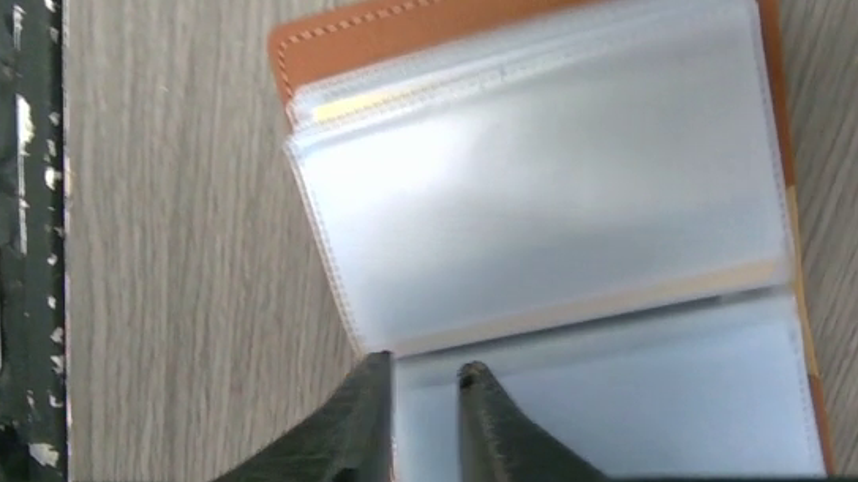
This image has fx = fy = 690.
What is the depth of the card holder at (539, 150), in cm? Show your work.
Physical size: about 9.5 cm
Edges: (355, 338), (794, 231)
Size in pixels = sqrt((794 - 355)^2 + (338 - 231)^2) = 452 px
Depth = focal length * physical size / size in pixels = 690 * 9.5 / 452 = 14.5 cm
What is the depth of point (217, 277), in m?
0.17
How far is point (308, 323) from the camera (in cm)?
17.4
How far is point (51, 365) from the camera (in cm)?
19.0
